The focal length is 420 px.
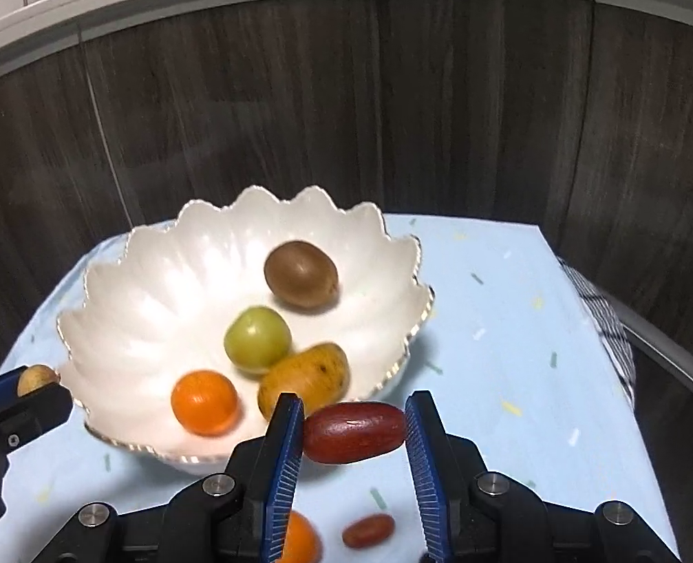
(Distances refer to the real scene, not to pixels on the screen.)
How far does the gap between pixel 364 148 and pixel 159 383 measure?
54.7 centimetres

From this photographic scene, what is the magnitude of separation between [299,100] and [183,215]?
1.042ft

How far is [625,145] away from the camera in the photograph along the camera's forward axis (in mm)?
332

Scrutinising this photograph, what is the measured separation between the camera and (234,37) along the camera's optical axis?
50.6cm

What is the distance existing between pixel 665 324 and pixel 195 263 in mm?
483

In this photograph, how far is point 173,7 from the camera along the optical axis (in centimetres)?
44.0

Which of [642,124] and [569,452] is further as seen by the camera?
[642,124]

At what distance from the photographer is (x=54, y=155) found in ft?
1.500

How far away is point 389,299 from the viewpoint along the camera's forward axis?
32.6 centimetres

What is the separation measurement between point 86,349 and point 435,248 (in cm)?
33.6

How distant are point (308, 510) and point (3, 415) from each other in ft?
0.577

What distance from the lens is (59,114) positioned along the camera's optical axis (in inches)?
17.09

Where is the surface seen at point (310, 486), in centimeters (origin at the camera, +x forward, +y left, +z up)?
(23.8, 2.2, -12.5)

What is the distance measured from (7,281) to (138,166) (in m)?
0.275

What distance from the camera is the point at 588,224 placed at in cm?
40.9

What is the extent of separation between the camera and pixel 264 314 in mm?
291

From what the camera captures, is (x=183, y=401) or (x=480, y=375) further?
(x=480, y=375)

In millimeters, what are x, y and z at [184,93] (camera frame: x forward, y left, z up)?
(516, 223, 260)

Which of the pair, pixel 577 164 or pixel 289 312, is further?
pixel 577 164

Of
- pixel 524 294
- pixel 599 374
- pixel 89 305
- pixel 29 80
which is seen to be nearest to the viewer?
pixel 599 374

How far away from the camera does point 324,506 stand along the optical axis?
0.226 m

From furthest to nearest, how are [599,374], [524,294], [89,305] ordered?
[524,294]
[89,305]
[599,374]

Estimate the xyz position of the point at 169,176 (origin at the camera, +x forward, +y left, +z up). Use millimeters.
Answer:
(568, 257, 154)
